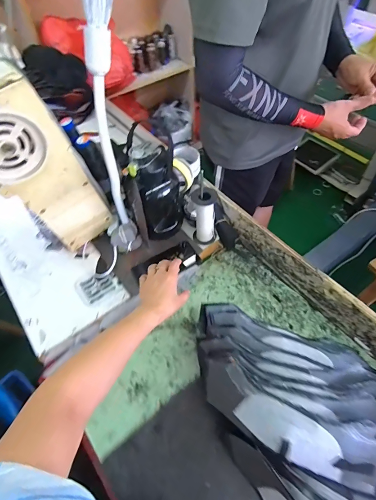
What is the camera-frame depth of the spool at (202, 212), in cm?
71.5
